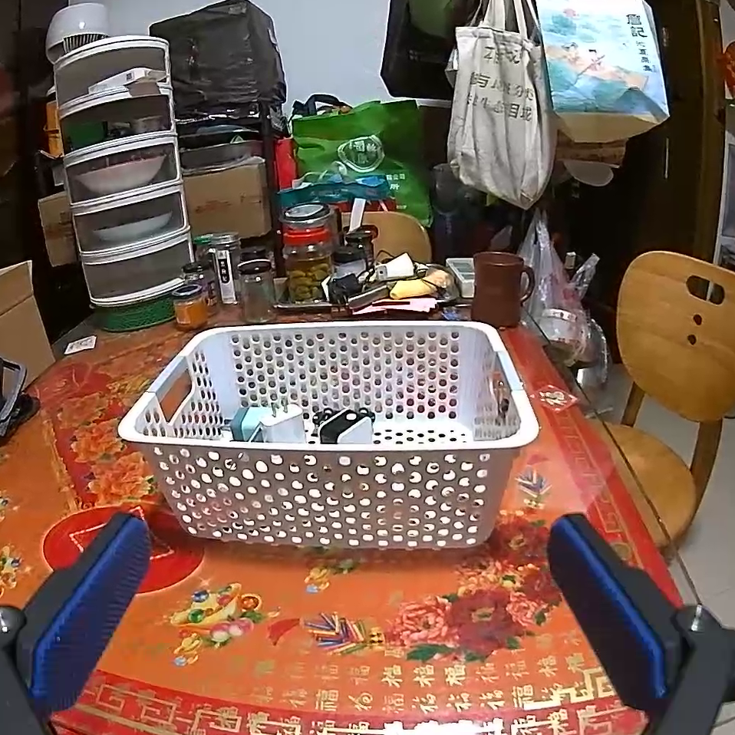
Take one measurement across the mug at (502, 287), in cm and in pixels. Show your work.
True size ≈ 12.8 cm
Edge pixels: (501, 328), (504, 252)
Apparent size = √((504 - 501)² + (328 - 252)²) = 76 px
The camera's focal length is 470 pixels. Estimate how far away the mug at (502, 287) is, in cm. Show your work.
Distance from the camera = focal length × true size / apparent size = 470 × 12.8 / 76 = 79.2 cm
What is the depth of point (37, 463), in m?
0.501
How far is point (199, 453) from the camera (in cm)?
32.2
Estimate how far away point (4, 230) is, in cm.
108.3
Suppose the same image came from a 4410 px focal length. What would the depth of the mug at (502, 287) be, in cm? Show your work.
Distance from the camera = focal length × true size / apparent size = 4410 × 12.8 / 76 = 742.7 cm
